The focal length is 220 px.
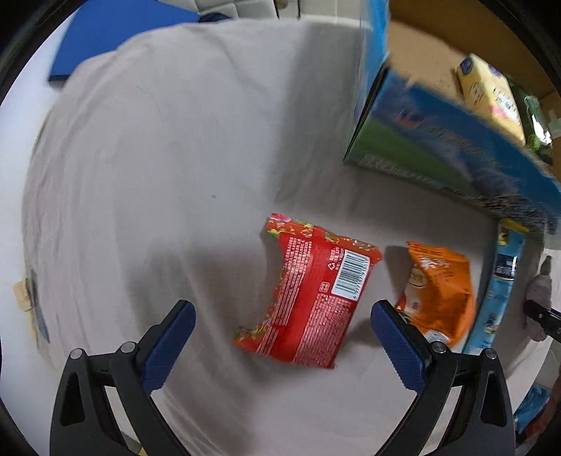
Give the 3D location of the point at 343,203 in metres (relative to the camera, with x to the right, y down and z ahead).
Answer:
(0.039, -0.021, 0.134)

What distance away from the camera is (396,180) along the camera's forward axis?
0.131m

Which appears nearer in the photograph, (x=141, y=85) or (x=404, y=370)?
(x=404, y=370)

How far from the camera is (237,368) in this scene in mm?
138

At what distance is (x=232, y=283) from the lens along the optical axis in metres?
0.140

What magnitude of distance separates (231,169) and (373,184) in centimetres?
9.7

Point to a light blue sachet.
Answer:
(497, 290)

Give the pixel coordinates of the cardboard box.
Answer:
(455,140)

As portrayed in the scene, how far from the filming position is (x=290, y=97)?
138mm

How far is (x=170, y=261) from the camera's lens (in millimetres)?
144

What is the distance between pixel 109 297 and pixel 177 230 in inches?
4.27

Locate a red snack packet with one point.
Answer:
[310,294]

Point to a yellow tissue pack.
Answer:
(490, 95)

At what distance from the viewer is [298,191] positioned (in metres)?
0.137

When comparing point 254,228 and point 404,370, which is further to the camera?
point 254,228

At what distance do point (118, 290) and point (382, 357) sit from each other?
0.746 ft

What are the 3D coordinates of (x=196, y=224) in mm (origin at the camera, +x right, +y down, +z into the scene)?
(-60, -9, 143)

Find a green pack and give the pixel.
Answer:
(537,123)

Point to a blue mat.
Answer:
(116, 39)

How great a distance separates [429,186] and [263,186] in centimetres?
12.0

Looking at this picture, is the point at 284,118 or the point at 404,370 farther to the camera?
the point at 284,118

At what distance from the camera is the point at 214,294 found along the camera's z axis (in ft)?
0.462

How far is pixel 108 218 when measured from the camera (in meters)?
0.151
